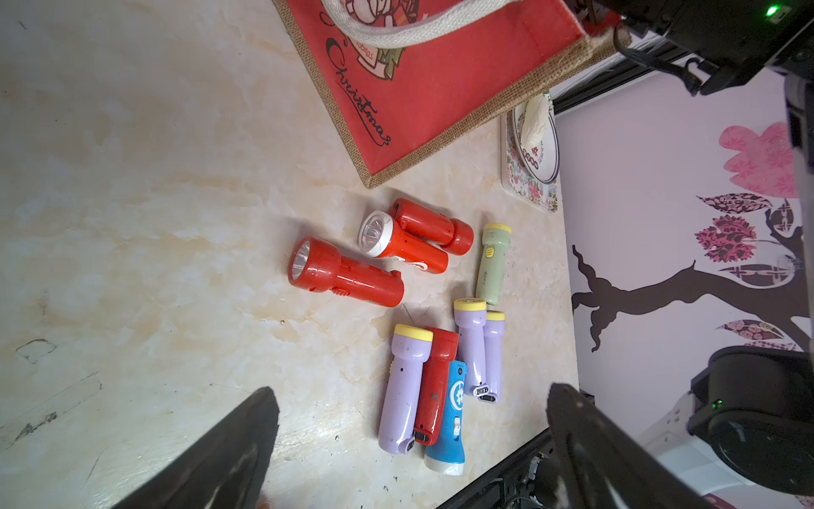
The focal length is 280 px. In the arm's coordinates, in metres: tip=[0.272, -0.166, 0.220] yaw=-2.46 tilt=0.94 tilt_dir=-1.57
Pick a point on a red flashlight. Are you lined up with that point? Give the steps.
Red flashlight: pixel (320, 271)
Going straight down, the gripper lands at: (260, 346)
Offset right in the picture: about 0.034 m
Offset up in the picture: about 0.060 m
Picture right, in the arm's axes = (cos(yaw), sin(yaw)) = (cos(-2.46), sin(-2.46)) = (-0.777, -0.630)
Picture up, in the arm's axes = (-sin(yaw), cos(yaw)) = (0.630, -0.777)
Move = offset right * picture right + offset up * picture up = 0.034 * (-0.777, -0.630) + 0.060 * (0.630, -0.777) = (0.011, -0.068) m
New position = tip + move = (0.272, -0.166) + (0.011, -0.068) = (0.283, -0.234) m
Distance to move = sqrt(0.011^2 + (-0.068)^2) = 0.069 m
Lined up (within 0.02 m)? 0.069 >= 0.02, so no
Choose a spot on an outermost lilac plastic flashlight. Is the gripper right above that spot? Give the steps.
Outermost lilac plastic flashlight: pixel (496, 319)
Going straight down, the gripper lands at: (260, 346)
Offset right in the picture: about 0.306 m
Offset up in the picture: about 0.014 m
Picture right, in the arm's axes = (cos(yaw), sin(yaw)) = (cos(-2.46), sin(-2.46)) = (-0.777, -0.630)
Picture up, in the arm's axes = (-sin(yaw), cos(yaw)) = (0.630, -0.777)
Move = offset right * picture right + offset up * picture up = 0.306 * (-0.777, -0.630) + 0.014 * (0.630, -0.777) = (-0.229, -0.204) m
New position = tip + move = (0.272, -0.166) + (-0.229, -0.204) = (0.043, -0.370) m
Distance to move = sqrt((-0.229)^2 + (-0.204)^2) = 0.307 m
Lined up (within 0.02 m)? 0.307 >= 0.02, so no
